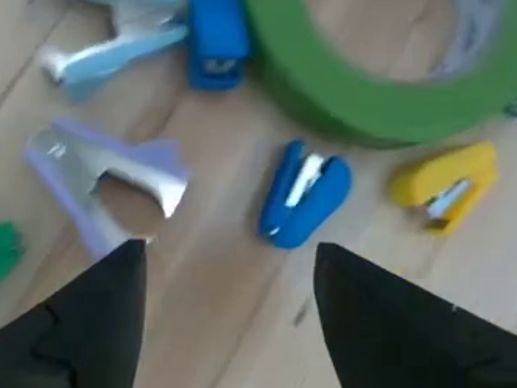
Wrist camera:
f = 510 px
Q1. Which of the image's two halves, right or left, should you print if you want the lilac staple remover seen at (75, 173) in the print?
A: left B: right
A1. A

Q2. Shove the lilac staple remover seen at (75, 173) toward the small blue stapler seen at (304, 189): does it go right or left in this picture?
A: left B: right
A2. B

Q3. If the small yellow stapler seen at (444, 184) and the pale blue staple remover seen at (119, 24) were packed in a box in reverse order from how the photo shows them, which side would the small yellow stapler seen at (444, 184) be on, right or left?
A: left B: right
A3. A

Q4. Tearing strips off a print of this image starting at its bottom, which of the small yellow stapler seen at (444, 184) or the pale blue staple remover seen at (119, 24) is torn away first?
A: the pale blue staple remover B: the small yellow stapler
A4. B

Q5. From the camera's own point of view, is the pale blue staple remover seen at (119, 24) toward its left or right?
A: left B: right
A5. A

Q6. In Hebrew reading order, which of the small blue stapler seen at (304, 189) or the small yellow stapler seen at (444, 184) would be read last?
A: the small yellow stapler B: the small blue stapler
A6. B

